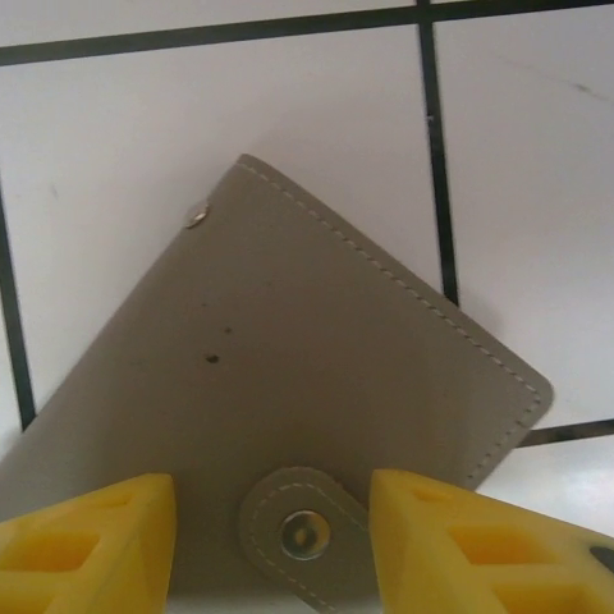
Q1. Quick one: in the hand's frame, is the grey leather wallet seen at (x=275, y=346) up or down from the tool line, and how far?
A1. The gripper should go 0.024 meters up.

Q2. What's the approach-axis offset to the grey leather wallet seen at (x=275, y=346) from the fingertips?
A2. Roughly 0.015 meters ahead of the tips.

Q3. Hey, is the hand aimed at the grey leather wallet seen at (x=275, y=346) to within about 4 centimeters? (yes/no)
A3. yes

